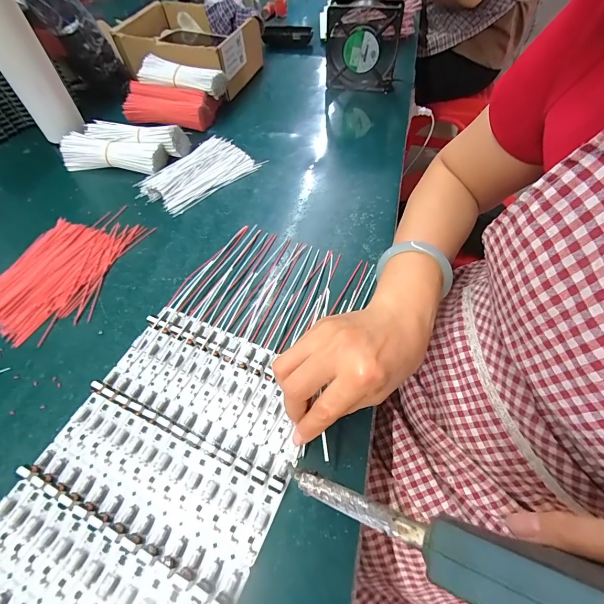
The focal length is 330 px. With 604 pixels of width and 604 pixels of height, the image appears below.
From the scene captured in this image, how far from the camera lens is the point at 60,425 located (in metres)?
0.285

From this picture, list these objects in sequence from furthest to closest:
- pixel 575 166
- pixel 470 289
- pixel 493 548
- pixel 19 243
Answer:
pixel 19 243 → pixel 470 289 → pixel 575 166 → pixel 493 548

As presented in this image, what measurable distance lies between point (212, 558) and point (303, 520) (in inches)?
2.64

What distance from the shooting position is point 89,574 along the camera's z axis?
0.220m

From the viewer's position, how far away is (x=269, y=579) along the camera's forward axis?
21.9cm

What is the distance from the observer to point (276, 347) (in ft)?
1.044

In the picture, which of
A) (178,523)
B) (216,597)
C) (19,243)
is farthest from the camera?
(19,243)

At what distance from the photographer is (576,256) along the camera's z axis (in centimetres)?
17.9

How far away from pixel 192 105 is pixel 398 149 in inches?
13.74

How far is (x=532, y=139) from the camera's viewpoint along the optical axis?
0.253 meters

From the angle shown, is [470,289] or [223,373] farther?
[470,289]

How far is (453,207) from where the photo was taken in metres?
0.323

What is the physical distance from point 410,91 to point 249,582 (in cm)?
73.3

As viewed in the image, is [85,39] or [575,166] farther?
[85,39]

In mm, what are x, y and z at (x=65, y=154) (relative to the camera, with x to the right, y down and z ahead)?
(-366, -229, 506)

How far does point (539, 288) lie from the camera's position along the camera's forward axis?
19.9 cm

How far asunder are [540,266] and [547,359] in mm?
60

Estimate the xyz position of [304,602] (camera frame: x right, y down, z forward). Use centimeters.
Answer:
(0.2, 19.7, 21.3)

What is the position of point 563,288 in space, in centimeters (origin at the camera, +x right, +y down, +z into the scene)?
(14.9, -0.8, 18.6)

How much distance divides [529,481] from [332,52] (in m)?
0.679

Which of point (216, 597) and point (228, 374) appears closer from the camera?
point (216, 597)

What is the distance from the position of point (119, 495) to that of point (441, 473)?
27.8 cm

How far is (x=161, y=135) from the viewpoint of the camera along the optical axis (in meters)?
0.495
